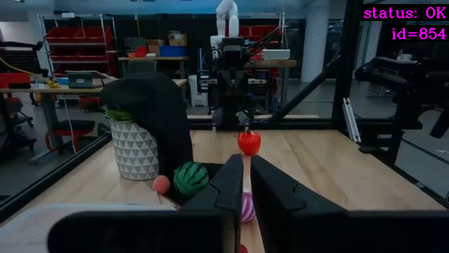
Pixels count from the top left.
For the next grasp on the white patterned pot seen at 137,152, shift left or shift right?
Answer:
Left
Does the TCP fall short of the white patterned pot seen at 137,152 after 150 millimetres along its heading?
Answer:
Yes
